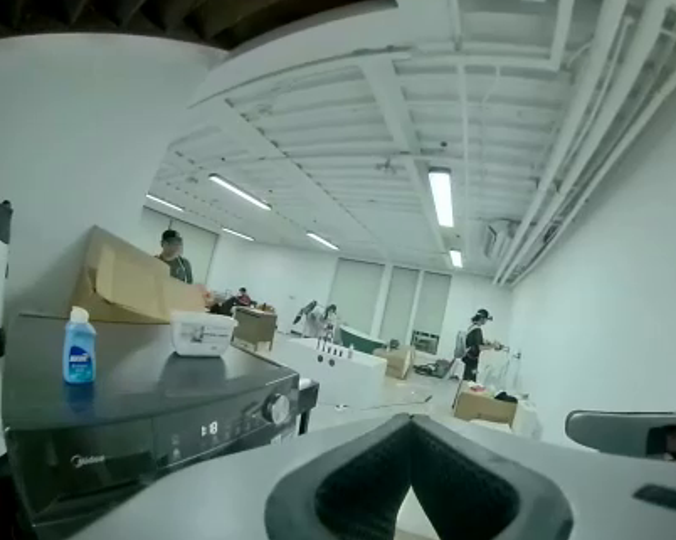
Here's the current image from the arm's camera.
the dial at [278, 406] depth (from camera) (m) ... 0.5
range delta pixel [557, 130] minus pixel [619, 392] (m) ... 0.5
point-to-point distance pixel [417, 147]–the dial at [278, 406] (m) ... 2.3
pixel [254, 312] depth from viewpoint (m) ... 5.1
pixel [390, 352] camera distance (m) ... 4.8
